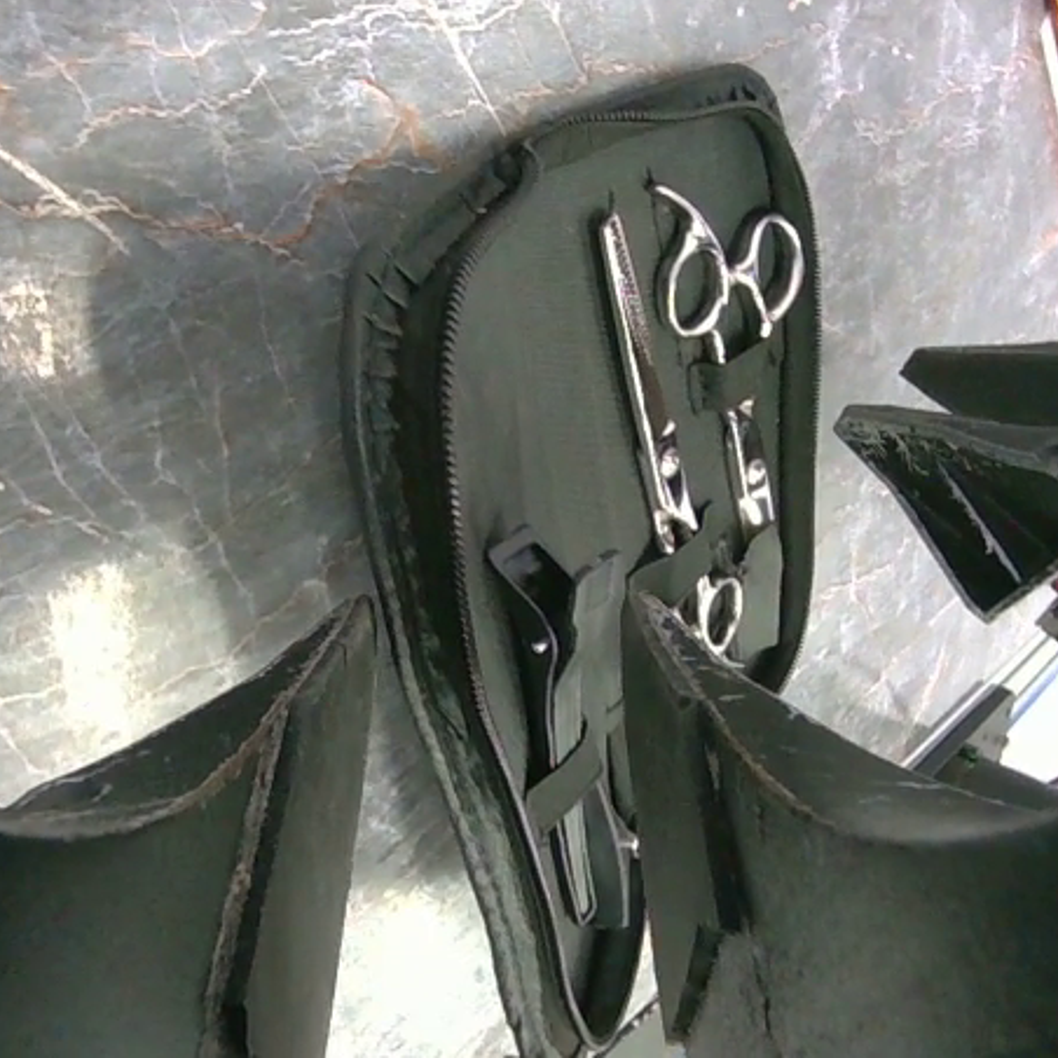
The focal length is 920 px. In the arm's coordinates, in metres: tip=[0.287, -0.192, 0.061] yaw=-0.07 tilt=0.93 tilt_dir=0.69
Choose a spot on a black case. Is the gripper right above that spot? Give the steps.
Black case: pixel (485, 403)
Spot straight below the gripper: (380, 563)
Offset right in the picture ≈ 0.037 m
Offset up in the picture ≈ 0.024 m
Picture right, in the arm's axes = (cos(yaw), sin(yaw)) = (cos(-0.07), sin(-0.07)) = (0.998, -0.070)
Picture up, in the arm's axes = (-sin(yaw), cos(yaw)) = (0.070, 0.998)
Move = offset right × picture right + offset up × picture up = 0.037 × (0.998, -0.070) + 0.024 × (0.070, 0.998) = (0.039, 0.021) m
New position = tip + move = (0.287, -0.192) + (0.039, 0.021) = (0.326, -0.171) m
Length of the move = √(0.039² + 0.021²) = 0.044 m
Lined up (within 0.02 m)? 0.044 ≥ 0.02, so no
